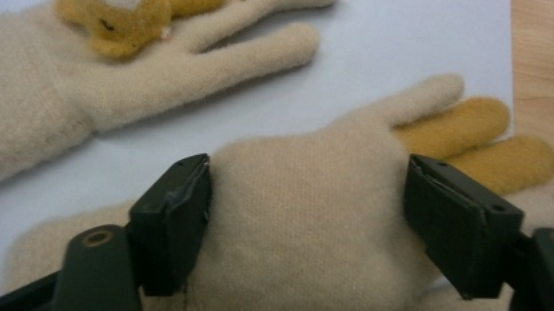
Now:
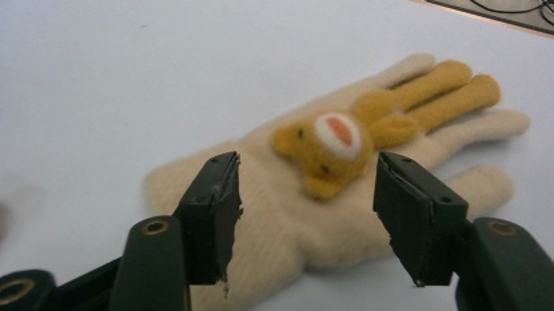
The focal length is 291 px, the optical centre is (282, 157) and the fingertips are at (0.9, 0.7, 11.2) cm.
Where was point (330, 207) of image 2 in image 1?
[118, 68]
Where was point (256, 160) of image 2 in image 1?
[38, 28]
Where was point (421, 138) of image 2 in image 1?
[234, 2]
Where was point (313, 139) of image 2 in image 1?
out of view
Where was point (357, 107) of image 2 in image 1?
out of view
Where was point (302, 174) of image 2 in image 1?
[87, 37]
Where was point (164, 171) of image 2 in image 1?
out of view
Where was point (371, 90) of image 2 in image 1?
out of view
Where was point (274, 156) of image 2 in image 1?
[61, 25]
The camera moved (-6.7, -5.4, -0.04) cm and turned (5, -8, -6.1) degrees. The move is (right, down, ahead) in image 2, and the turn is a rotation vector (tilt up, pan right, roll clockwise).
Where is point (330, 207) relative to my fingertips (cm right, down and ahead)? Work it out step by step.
Match in image 1: (118, 68)
Lens distortion: small
Without the rotation = (118, 68) rotated by (-5, 8, 6.1) degrees = (179, 86)
Disparity in x = 179 - 330 = -151 px
Pixels from centre = 179 - 282 = -103 px
Depth = (focal length * move right - pixels from centre * move ahead) / disparity = (291 * (-6.7) - (-103) * (-0.04)) / (-151) = (-1949.7 - 4.12) / (-151) = -1953.82 / (-151) = 12.9 cm
Right of the camera = (x - centre x) * depth / focal length = (330 - 282) * 12.9 / 291 = 2.1 cm
Down from the camera = (y - centre y) * depth / focal length = (207 - 157) * 12.9 / 291 = 2.2 cm
From the fingertips = (right, down, depth) - fingertips = (2.1, 2.2, 12.9) - (0.9, 0.7, 11.2) = (1.2, 1.5, 1.7) cm
If I closed now, would that point be between the fingertips? no
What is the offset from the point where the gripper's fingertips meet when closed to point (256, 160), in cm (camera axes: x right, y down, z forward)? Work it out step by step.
Match in image 1: (38, 28)
Lens distortion: small
Without the rotation = (38, 28) rotated by (-5, 8, 6.1) degrees = (118, 48)
Disparity in x = 118 - 256 = -138 px
Pixels from centre = 118 - 282 = -164 px
Depth = (focal length * move right - pixels from centre * move ahead) / disparity = (291 * (-6.7) - (-164) * (-0.04)) / (-138) = (-1949.7 - 6.56) / (-138) = -1956.26 / (-138) = 14.2 cm
Right of the camera = (x - centre x) * depth / focal length = (256 - 282) * 14.2 / 291 = -1.3 cm
Down from the camera = (y - centre y) * depth / focal length = (160 - 157) * 14.2 / 291 = 0.1 cm
From the fingertips = (right, down, depth) - fingertips = (-1.3, 0.1, 14.2) - (0.9, 0.7, 11.2) = (-2.2, -0.6, 3.0) cm
If I closed now, would that point be between the fingertips? no
